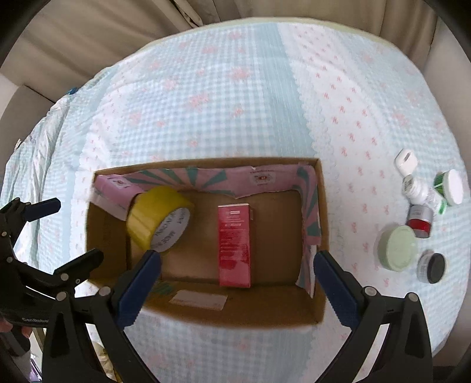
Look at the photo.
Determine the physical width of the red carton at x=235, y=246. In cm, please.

The red carton at x=235, y=246: about 4.0 cm.

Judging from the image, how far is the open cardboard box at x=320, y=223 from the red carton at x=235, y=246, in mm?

roughly 105 mm

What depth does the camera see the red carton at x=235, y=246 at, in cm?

About 21.5 cm from the camera.

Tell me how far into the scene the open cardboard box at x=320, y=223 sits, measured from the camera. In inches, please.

About 6.0 in.

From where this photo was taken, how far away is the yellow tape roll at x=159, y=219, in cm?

About 19.1 cm.

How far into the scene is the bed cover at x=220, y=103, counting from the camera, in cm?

Roughly 30.4 cm.

